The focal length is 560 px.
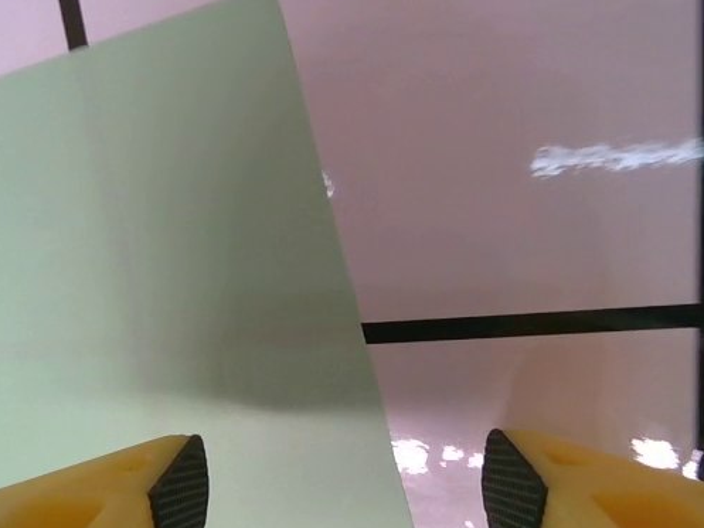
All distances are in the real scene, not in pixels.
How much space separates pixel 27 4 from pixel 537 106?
0.289 feet

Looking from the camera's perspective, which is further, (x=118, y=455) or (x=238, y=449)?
(x=238, y=449)

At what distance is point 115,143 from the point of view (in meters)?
0.10

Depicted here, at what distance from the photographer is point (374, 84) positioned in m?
0.09

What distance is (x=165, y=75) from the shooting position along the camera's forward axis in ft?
0.31

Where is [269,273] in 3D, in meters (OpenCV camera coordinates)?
(-0.015, 0.002, 0.100)

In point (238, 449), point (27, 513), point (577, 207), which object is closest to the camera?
point (27, 513)

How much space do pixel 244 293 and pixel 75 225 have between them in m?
0.04

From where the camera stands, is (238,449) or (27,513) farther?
(238,449)

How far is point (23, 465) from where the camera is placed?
11.9 cm

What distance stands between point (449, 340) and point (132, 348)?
0.199 feet

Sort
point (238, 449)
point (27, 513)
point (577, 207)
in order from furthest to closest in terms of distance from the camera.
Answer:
1. point (238, 449)
2. point (577, 207)
3. point (27, 513)

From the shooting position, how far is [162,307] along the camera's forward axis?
0.10 metres

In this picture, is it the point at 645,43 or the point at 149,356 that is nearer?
the point at 645,43

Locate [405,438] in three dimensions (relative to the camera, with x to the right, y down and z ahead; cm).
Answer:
(1.0, 3.2, 10.4)

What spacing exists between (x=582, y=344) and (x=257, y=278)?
0.06 m

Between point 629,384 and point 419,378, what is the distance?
0.04 m

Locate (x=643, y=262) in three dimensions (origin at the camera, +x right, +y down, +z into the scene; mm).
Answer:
(47, 0, 90)

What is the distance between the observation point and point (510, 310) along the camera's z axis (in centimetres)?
9.5

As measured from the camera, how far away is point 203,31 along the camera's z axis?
0.299 ft

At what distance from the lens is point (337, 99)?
9.1 cm

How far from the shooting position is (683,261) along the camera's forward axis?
0.294 feet

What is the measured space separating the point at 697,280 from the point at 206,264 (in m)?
0.08
